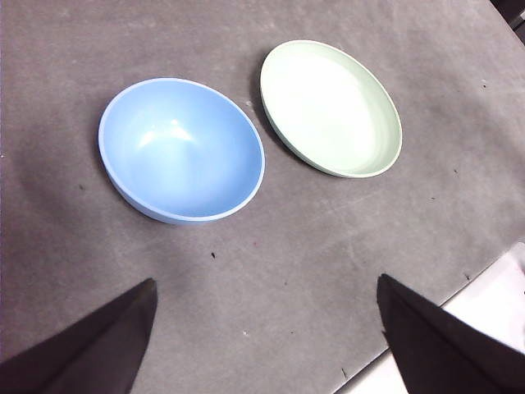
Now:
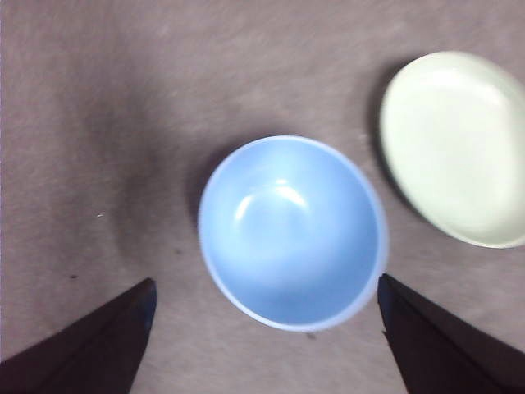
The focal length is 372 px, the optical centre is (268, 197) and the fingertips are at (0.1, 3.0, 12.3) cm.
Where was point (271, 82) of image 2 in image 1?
[165, 57]
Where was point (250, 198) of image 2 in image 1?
[146, 136]
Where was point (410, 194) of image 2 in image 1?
[288, 139]
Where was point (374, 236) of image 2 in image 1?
[257, 159]
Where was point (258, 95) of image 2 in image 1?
[154, 66]
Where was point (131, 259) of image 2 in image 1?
[34, 193]
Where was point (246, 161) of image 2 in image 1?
[137, 98]
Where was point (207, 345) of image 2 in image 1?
[115, 265]
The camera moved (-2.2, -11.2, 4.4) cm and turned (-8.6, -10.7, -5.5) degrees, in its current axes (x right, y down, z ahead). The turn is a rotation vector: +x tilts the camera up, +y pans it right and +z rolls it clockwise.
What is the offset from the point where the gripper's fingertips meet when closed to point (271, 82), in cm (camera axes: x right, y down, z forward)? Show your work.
Match in image 1: (165, 57)
Lens distortion: small
Without the rotation = (165, 57) rotated by (8.6, 10.7, 5.5) degrees = (249, -12)
Shift in y = -12 - 82 = -94 px
Pixels from centre = -12 - 197 = -209 px
Depth = (focal length * move down - pixels from centre * move ahead) / shift = (372 * (-11.2) - (-209) * 4.4) / (-94) = (-4166.4 - (-919.6)) / (-94) = -3246.8 / (-94) = 34.5 cm
Right of the camera = (x - centre x) * depth / focal length = (271 - 268) * 34.5 / 372 = 0.3 cm
Down from the camera = (y - centre y) * depth / focal length = (82 - 197) * 34.5 / 372 = -10.7 cm
Offset = (right, down, depth) - fingertips = (0.3, -10.7, 34.5) - (0.1, 3.0, 12.3) = (0.2, -13.7, 22.2) cm
Between the fingers? no
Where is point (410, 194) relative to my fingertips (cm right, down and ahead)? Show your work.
Match in image 1: (288, 139)
Lens distortion: small
Without the rotation = (288, 139) rotated by (8.6, 10.7, 5.5) degrees = (370, 83)
Shift in y = 83 - 194 = -111 px
Pixels from centre = 83 - 197 = -114 px
Depth = (focal length * move down - pixels from centre * move ahead) / shift = (372 * (-11.2) - (-114) * 4.4) / (-111) = (-4166.4 - (-501.6)) / (-111) = -3664.8 / (-111) = 33.0 cm
Right of the camera = (x - centre x) * depth / focal length = (410 - 268) * 33.0 / 372 = 12.6 cm
Down from the camera = (y - centre y) * depth / focal length = (194 - 197) * 33.0 / 372 = -0.3 cm
Offset = (right, down, depth) - fingertips = (12.6, -0.3, 33.0) - (0.1, 3.0, 12.3) = (12.5, -3.3, 20.7) cm
Between the fingers? no
